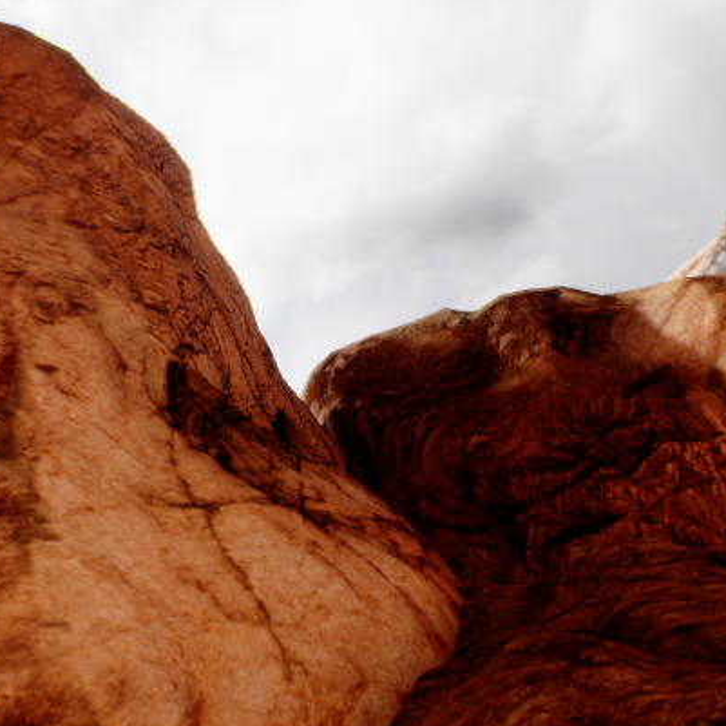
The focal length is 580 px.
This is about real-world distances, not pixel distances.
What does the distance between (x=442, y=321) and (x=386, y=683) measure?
1711cm

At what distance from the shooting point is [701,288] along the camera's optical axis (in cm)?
1844

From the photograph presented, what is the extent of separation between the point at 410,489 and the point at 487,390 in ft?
13.6

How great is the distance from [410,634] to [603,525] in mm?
11669

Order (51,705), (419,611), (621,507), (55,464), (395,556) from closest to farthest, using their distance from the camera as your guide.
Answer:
(51,705) < (55,464) < (419,611) < (395,556) < (621,507)

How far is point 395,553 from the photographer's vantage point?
780 centimetres

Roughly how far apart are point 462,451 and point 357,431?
3639 millimetres

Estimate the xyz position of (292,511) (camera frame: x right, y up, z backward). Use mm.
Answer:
(-933, -1945, -7292)

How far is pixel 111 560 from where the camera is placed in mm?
4833

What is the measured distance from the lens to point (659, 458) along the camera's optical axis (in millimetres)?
16333

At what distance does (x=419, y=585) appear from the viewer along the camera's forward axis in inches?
288

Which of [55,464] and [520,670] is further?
[55,464]

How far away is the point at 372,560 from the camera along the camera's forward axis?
7133mm

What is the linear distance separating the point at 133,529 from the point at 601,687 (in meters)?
4.15

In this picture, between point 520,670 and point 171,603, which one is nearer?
point 520,670

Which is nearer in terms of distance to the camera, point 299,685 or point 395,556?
point 299,685

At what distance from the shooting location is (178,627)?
467cm

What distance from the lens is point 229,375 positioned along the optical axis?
10.4 m

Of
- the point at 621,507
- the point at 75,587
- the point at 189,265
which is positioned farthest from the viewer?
the point at 621,507

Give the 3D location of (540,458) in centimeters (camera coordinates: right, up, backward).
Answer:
(504, -288, -1736)

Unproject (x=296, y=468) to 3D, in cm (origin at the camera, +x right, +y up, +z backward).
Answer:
(-108, -169, -895)

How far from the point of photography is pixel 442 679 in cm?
573

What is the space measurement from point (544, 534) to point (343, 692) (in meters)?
12.7
